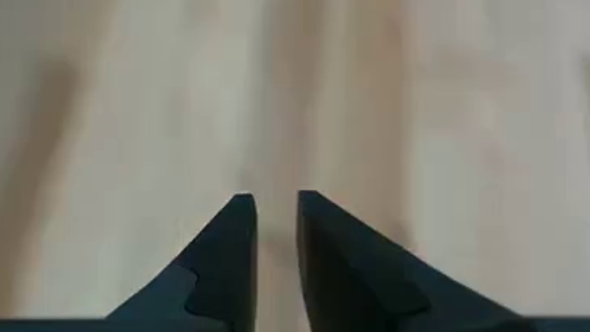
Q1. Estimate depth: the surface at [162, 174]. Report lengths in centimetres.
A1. Around 26.7 cm.

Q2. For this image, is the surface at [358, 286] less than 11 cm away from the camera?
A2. Yes.

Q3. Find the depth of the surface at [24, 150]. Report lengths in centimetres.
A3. Around 27.0 cm.

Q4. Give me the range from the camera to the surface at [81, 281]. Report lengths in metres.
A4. Around 0.243 m.

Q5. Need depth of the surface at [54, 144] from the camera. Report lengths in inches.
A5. Around 10.7 in.

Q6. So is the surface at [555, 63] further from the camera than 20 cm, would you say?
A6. Yes.

